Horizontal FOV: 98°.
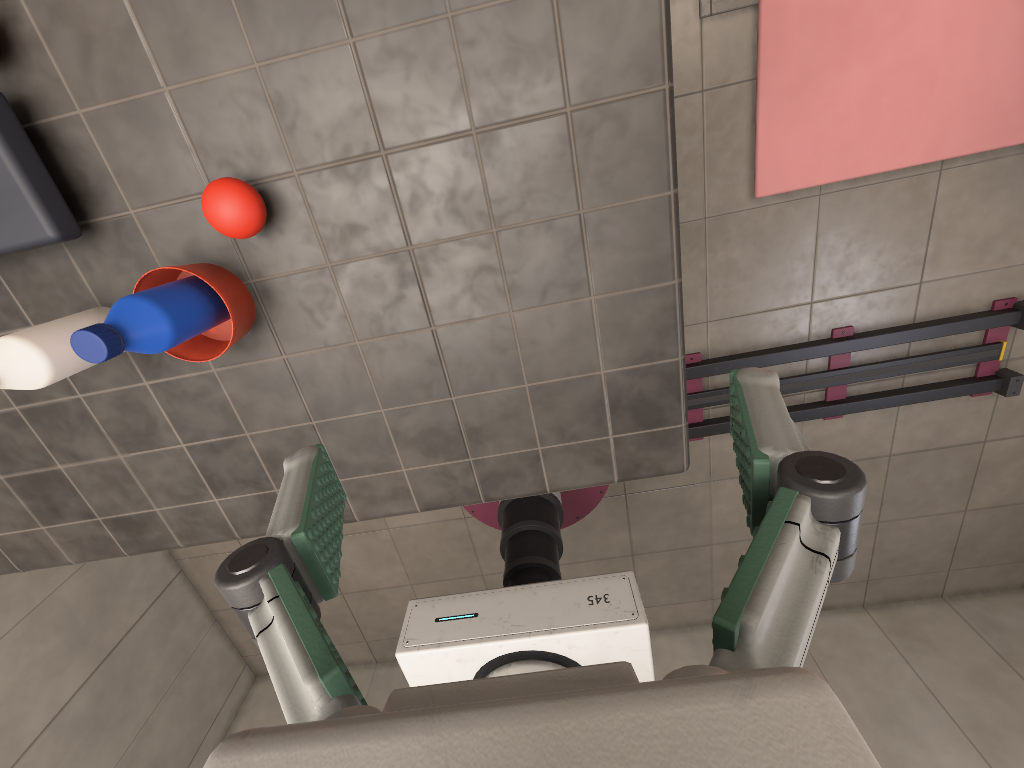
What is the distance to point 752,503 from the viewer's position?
0.109 metres

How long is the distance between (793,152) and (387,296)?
117.8cm

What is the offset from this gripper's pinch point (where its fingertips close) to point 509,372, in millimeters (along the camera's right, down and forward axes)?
(-7, -32, 371)

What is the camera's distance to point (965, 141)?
112.5 centimetres

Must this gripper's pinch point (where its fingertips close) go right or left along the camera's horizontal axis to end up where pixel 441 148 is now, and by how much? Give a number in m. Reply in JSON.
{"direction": "left", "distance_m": 0.072}

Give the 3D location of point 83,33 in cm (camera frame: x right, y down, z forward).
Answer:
(-37.9, -31.0, 39.8)

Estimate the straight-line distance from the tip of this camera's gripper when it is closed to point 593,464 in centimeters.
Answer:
44.3

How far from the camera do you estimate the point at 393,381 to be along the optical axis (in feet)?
1.757

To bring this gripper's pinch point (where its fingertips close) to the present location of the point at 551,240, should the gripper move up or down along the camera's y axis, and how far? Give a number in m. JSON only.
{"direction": "up", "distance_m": 0.167}

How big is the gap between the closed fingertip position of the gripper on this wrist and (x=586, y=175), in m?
0.365

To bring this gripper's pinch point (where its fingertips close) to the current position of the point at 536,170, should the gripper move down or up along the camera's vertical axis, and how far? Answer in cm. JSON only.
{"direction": "up", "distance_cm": 22.6}

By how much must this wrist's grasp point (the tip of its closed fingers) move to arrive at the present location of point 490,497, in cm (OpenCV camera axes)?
(-3.3, 13.4, 44.9)

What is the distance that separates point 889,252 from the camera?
1.258 metres

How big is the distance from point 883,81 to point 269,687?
306.2 centimetres

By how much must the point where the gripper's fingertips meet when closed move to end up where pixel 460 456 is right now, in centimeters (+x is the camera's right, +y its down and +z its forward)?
(-7.1, 7.5, 42.2)

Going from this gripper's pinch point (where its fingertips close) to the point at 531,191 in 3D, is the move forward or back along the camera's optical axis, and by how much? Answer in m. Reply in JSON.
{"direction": "forward", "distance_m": 0.288}

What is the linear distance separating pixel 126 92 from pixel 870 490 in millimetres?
2120

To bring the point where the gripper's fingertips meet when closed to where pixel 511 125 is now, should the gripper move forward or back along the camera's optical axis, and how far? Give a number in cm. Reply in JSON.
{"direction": "forward", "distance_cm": 26.4}

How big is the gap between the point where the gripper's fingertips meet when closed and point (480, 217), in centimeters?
35.5

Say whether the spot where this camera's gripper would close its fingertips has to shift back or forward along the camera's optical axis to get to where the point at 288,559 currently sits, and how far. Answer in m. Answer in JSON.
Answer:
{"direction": "back", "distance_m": 0.046}
